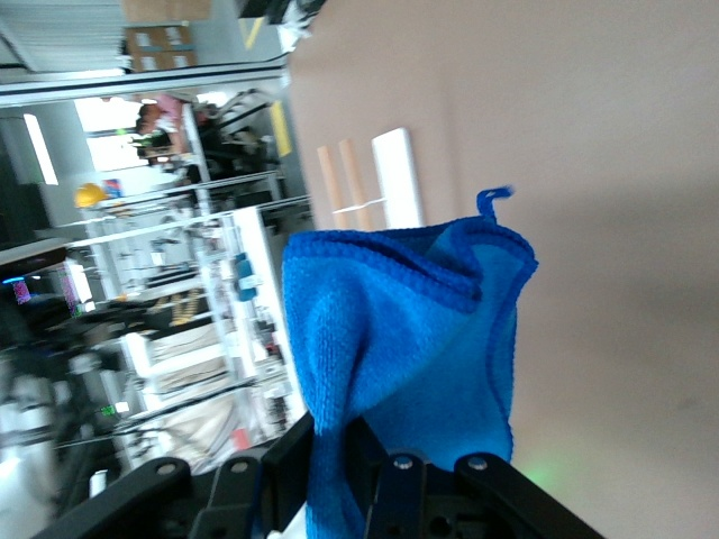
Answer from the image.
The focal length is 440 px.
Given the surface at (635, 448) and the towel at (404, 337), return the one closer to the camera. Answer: The towel at (404, 337).
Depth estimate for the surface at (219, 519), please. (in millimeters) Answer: 90mm.
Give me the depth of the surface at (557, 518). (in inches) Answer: 3.6in.
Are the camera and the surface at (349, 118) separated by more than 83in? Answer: No.
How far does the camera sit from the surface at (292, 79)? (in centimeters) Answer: 124.9cm.
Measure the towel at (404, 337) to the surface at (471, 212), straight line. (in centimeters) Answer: 56.7cm.
